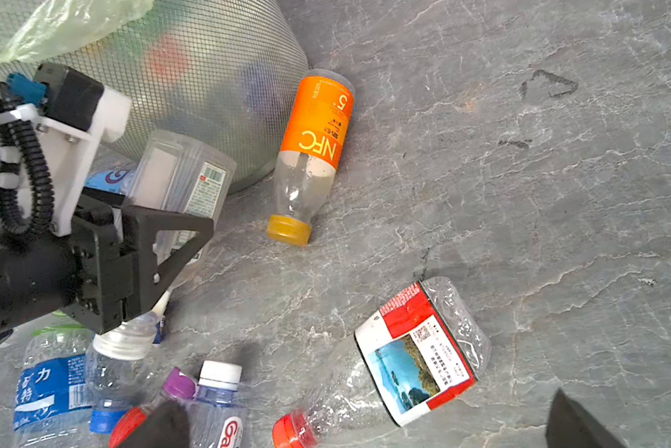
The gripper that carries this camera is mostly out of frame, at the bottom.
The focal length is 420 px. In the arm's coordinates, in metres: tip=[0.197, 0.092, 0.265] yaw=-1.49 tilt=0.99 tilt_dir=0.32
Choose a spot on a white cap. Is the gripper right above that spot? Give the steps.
White cap: at (220, 375)
Spot straight below the gripper: (480, 420)
Offset right in the picture ≈ -0.205 m
Offset up in the picture ≈ 0.031 m
Picture right, in the arm's axes = (cos(yaw), sin(yaw)) = (cos(-1.49), sin(-1.49)) = (0.081, -0.997)
Picture up, in the arm's axes = (-sin(yaw), cos(yaw)) = (0.997, 0.081)
Move = offset right * picture right + offset up * picture up = -0.205 * (0.081, -0.997) + 0.031 * (0.997, 0.081) = (0.014, 0.207) m
Target = tip + move = (0.197, 0.092) + (0.014, 0.207) = (0.211, 0.299) m
Length of the move = sqrt(0.014^2 + 0.207^2) = 0.207 m
Lined up (within 0.02 m)? 0.207 >= 0.02, so no
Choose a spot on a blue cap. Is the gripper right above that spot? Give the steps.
Blue cap: at (103, 423)
Spot straight below the gripper: (480, 420)
Offset right in the picture ≈ -0.320 m
Offset up in the picture ≈ -0.001 m
Picture right, in the arm's axes = (cos(yaw), sin(yaw)) = (cos(-1.49), sin(-1.49)) = (0.081, -0.997)
Picture up, in the arm's axes = (-sin(yaw), cos(yaw)) = (0.997, 0.081)
Move = offset right * picture right + offset up * picture up = -0.320 * (0.081, -0.997) + (-0.001) * (0.997, 0.081) = (-0.027, 0.319) m
Target = tip + move = (0.197, 0.092) + (-0.027, 0.319) = (0.170, 0.411) m
Length of the move = sqrt((-0.027)^2 + 0.319^2) = 0.320 m
Lined up (within 0.02 m)? 0.320 >= 0.02, so no
